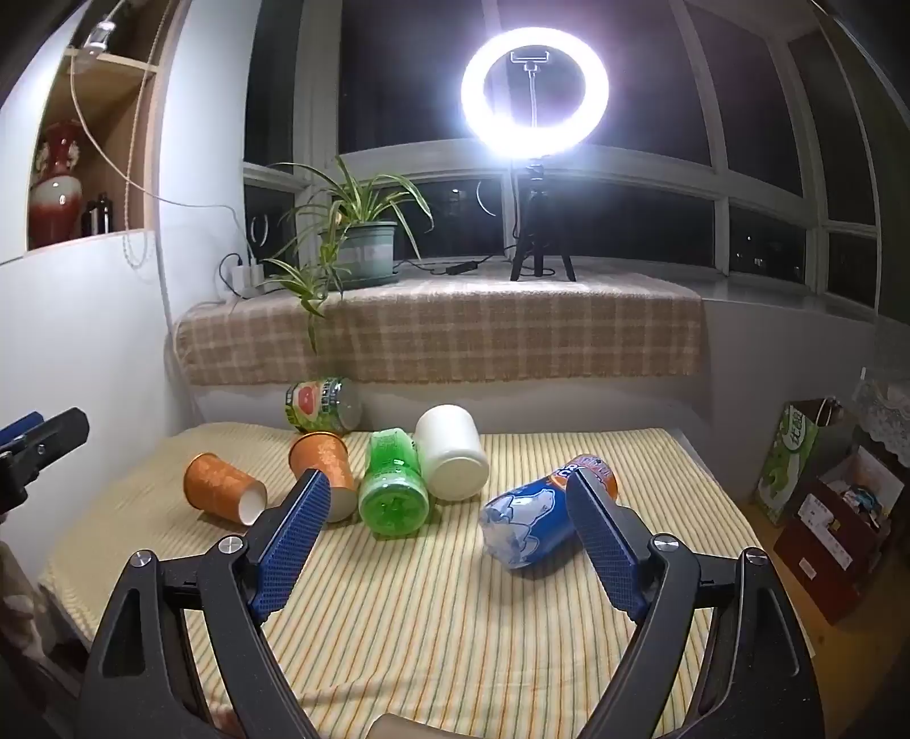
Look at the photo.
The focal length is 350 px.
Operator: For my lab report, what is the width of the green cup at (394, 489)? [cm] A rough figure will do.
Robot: approx. 6 cm
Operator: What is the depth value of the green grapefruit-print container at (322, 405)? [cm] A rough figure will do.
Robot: approx. 47 cm
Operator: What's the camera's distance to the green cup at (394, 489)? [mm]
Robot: approx. 295 mm
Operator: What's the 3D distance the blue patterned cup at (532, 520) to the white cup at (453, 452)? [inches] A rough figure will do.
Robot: approx. 4 in
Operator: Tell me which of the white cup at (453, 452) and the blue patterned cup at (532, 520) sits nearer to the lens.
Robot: the blue patterned cup
